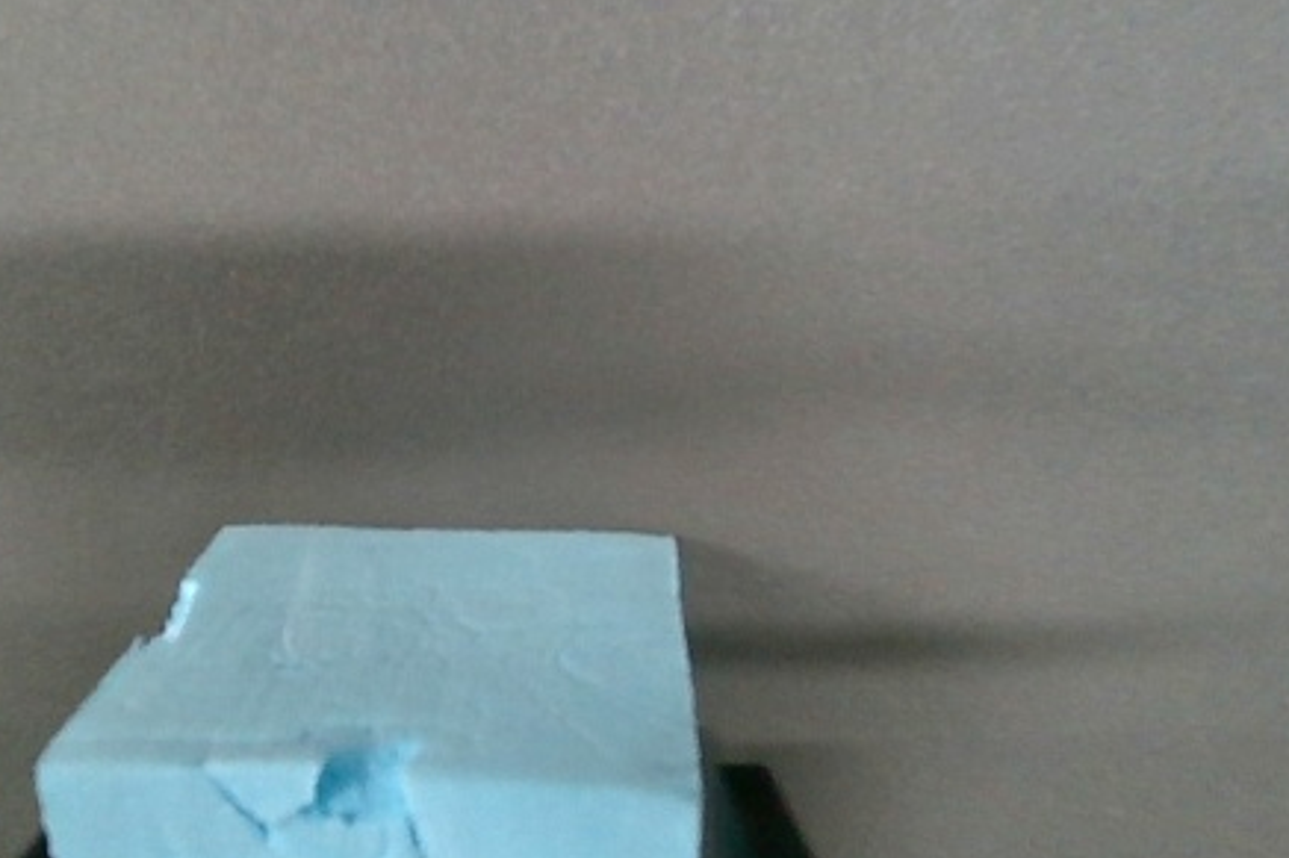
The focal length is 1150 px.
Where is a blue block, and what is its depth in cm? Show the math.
Location: (373, 812)
Opposite edges: (45, 824), (697, 824)
Span in pixels = 697 − 45 = 652 px
Real span ≈ 6.2 cm
Distance = focal length × real span ÷ span in pixels = 1150 × 6.2 ÷ 652 = 10.9 cm
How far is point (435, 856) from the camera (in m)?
0.11
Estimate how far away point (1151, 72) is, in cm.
13.1
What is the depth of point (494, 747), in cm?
10.9
